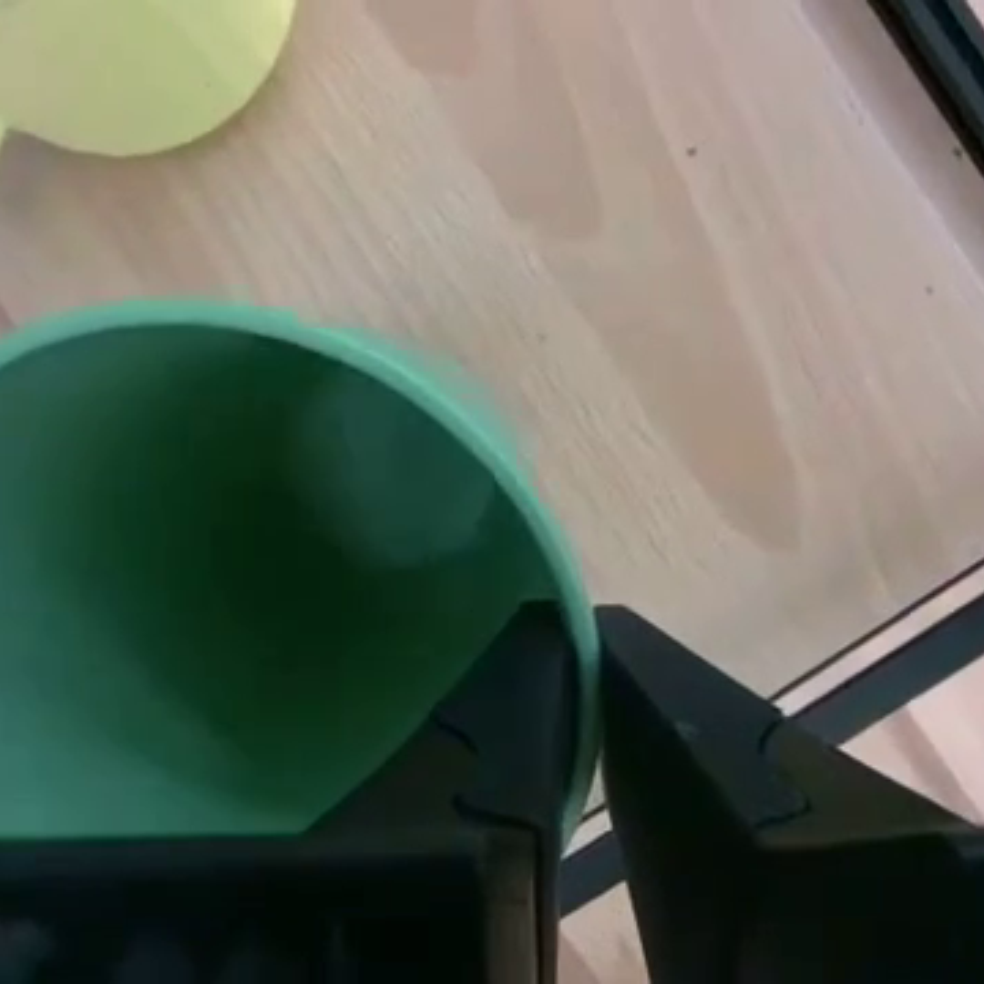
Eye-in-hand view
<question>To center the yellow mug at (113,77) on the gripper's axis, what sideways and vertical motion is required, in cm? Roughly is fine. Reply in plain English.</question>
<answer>To line the gripper up with the yellow mug at (113,77) in its own frame, it should move 8 cm left and 7 cm up.</answer>
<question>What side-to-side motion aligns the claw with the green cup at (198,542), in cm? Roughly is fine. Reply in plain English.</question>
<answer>Measured sideways from the fingers, the position of the green cup at (198,542) is 7 cm left.</answer>
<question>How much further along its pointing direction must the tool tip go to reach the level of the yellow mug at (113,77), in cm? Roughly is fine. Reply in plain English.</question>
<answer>The approach-axis offset between the TCP and the yellow mug at (113,77) is 8 cm.</answer>
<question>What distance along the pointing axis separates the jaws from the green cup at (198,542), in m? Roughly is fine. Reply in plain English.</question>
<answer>The along-axis distance from the fingertips to the green cup at (198,542) works out to 0.05 m.</answer>
